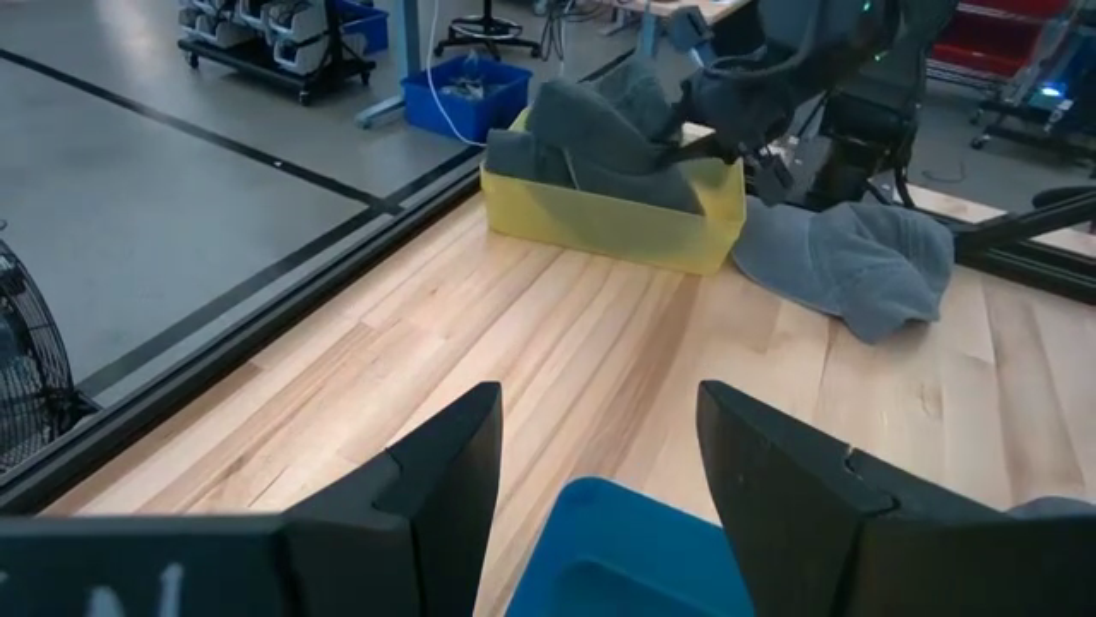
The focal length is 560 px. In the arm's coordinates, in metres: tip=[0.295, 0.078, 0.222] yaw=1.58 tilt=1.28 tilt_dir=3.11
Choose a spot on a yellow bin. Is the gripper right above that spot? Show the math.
Yellow bin: at (601, 220)
Where the gripper would land: below the image
Gap right in the image ~ 0.055 m
Gap up in the image ~ 0.407 m
Image right, in the arm's axes = (cos(yaw), sin(yaw)) = (cos(1.58), sin(1.58)) = (-0.009, 1.000)
Image up, in the arm's axes = (-sin(yaw), cos(yaw)) = (-1.000, -0.009)
Move = gap right * image right + gap up * image up = 0.055 * (-0.009, 1.000) + 0.407 * (-1.000, -0.009) = (-0.407, 0.051) m
Target = tip + move = (0.295, 0.078) + (-0.407, 0.051) = (-0.112, 0.129) m
Distance to move = sqrt((-0.407)**2 + 0.051**2) = 0.410 m
Lined up (within 0.02 m)? 0.410 >= 0.02, so no
